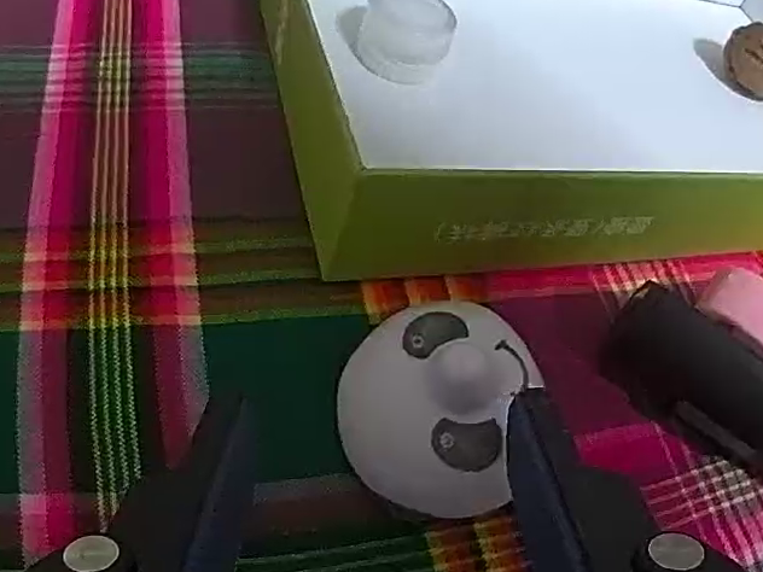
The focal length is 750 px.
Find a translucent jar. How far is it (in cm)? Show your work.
Location: (408, 31)
Opposite edges: (362, 17), (447, 52)
Size in pixels = sqrt((447 - 362)^2 + (52 - 17)^2) = 92 px
True size: about 2.6 cm
Distance from the camera = focal length * true size / size in pixels = 750 * 2.6 / 92 = 21.2 cm
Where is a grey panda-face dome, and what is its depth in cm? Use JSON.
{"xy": [442, 414], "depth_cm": 13.2}
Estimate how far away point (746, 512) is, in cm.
15.2
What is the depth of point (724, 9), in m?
0.318
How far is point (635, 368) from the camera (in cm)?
15.7
